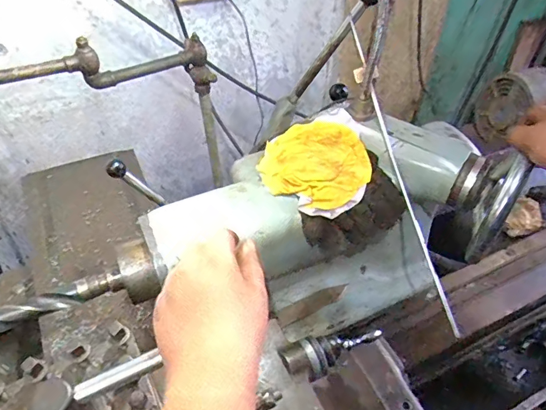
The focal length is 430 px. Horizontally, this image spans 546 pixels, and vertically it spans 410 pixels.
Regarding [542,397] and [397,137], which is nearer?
[397,137]

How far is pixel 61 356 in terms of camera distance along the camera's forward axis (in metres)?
0.611

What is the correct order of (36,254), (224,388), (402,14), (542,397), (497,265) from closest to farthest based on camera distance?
(224,388), (36,254), (497,265), (542,397), (402,14)

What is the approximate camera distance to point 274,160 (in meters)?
0.595

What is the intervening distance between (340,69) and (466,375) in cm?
85.7

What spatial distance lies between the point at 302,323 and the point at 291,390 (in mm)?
142

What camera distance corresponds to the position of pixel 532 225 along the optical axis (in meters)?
1.046

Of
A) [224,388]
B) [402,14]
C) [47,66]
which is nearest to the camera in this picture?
[224,388]

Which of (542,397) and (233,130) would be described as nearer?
(542,397)

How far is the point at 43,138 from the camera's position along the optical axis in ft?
3.501

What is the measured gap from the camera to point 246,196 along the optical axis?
0.577 meters

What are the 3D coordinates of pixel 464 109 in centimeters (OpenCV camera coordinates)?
(70.6, -35.2, 156.9)

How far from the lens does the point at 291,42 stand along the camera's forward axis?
1.164m

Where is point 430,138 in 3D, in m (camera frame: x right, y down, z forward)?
(0.224, -0.095, 0.607)

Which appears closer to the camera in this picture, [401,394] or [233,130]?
[401,394]

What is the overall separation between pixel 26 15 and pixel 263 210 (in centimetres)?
67.5

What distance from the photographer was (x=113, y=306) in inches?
26.17

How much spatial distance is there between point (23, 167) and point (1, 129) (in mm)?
106

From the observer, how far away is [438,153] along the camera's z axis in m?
0.578

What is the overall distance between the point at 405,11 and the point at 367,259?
2.540ft

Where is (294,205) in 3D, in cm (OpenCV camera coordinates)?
(2.8, 0.1, 55.8)

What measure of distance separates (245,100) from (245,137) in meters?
0.126

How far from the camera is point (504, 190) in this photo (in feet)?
1.737
